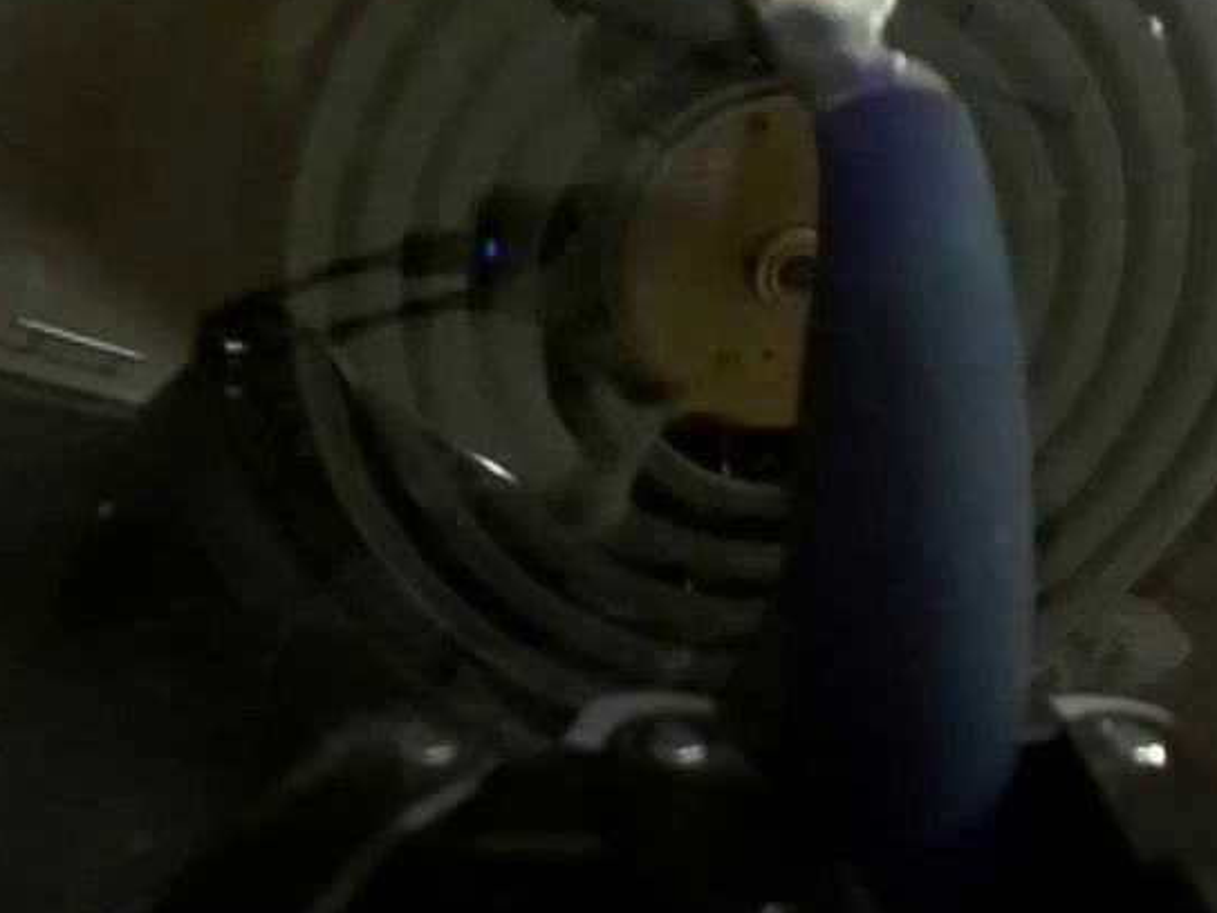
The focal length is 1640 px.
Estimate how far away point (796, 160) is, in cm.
27.8
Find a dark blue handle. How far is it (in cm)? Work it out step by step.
Location: (922, 425)
Edge pixels: (798, 406), (1024, 395)
Apparent size = √((1024 - 798)² + (406 - 395)²) = 226 px
Actual size ≈ 1.6 cm
Distance = focal length · actual size / apparent size = 1640 · 1.6 / 226 = 11.6 cm
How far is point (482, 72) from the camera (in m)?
0.268
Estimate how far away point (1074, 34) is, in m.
0.280
